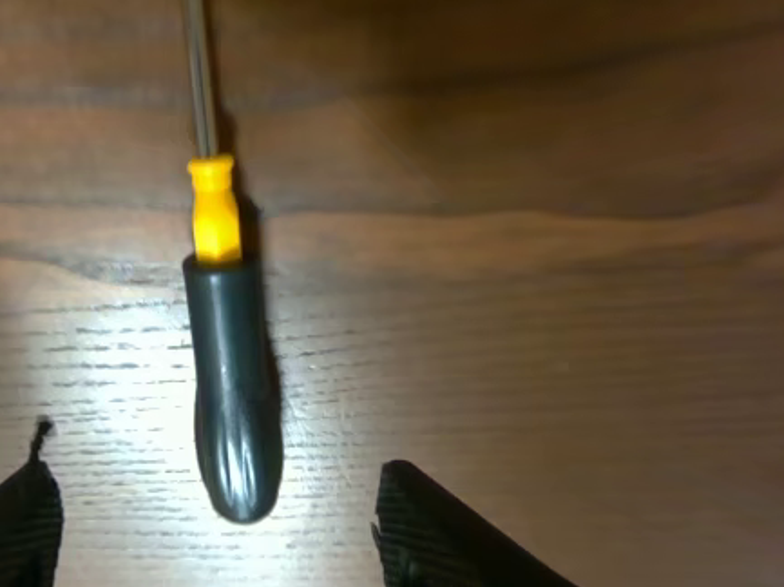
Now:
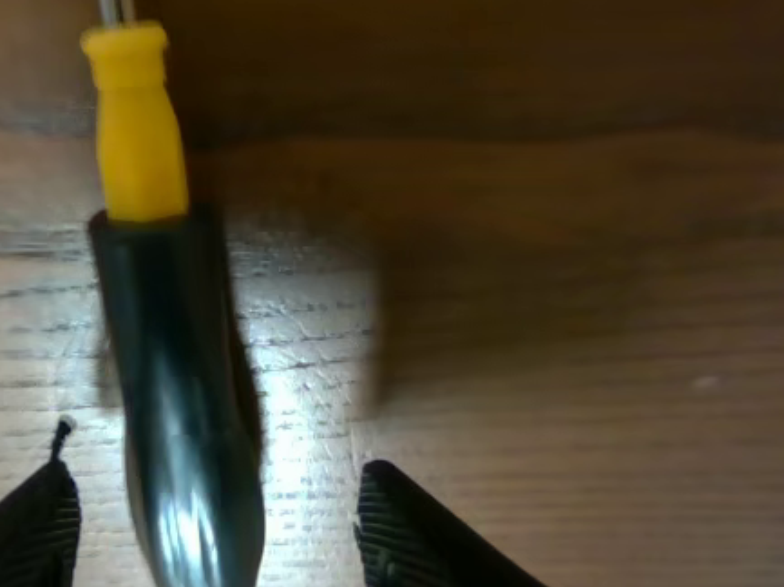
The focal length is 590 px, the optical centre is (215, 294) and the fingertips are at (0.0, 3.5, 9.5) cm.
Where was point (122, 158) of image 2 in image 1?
[206, 230]
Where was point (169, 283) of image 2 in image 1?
[231, 302]
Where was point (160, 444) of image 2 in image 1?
[218, 408]
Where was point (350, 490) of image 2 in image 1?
[340, 440]
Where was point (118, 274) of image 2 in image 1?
[199, 298]
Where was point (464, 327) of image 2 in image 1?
[410, 328]
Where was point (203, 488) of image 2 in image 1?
[247, 433]
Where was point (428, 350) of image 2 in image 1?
[388, 343]
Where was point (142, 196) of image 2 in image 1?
[216, 252]
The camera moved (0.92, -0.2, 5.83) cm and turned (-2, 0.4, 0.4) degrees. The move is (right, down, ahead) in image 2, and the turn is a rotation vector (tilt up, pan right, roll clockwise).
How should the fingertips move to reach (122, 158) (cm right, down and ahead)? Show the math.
Same point in image 1: (206, 230)
Lens distortion: small
With the camera's turn undone = (206, 230) rotated by (2, -0.4, -0.4) degrees = (201, 209)
Shift in x = 201 - 122 = 79 px
Pixels from centre = 201 - 215 = -14 px
Depth = (focal length × move right - pixels from centre × move ahead) / shift = (590 × 0.92 - (-14) × 5.83) / 79 = (542.8 - (-81.62)) / 79 = 624.42 / 79 = 7.9 cm
Right of the camera = (x - centre x) × depth / focal length = (122 - 215) × 7.9 / 590 = -1.2 cm
Down from the camera = (y - centre y) × depth / focal length = (158 - 294) × 7.9 / 590 = -1.8 cm
From the fingertips = (right, down, depth) - fingertips = (-1.2, -1.8, 7.9) - (0.0, 3.5, 9.5) = (-1.2, -5.3, -1.6) cm
Between the fingers? no
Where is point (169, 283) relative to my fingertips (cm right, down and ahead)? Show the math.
Same point in image 1: (231, 302)
Lens distortion: small
With the camera's turn undone = (231, 302) rotated by (2, -0.4, -0.4) degrees = (227, 281)
Shift in x = 227 - 169 = 58 px
Pixels from centre = 227 - 215 = 12 px
Depth = (focal length × move right - pixels from centre × move ahead) / shift = (590 × 0.92 - 12 × 5.83) / 58 = (542.8 - 69.96) / 58 = 472.84 / 58 = 8.2 cm
Right of the camera = (x - centre x) × depth / focal length = (169 - 215) × 8.2 / 590 = -0.6 cm
Down from the camera = (y - centre y) × depth / focal length = (283 - 294) × 8.2 / 590 = -0.2 cm
From the fingertips = (right, down, depth) - fingertips = (-0.6, -0.2, 8.2) - (0.0, 3.5, 9.5) = (-0.6, -3.7, -1.3) cm
Between the fingers? no
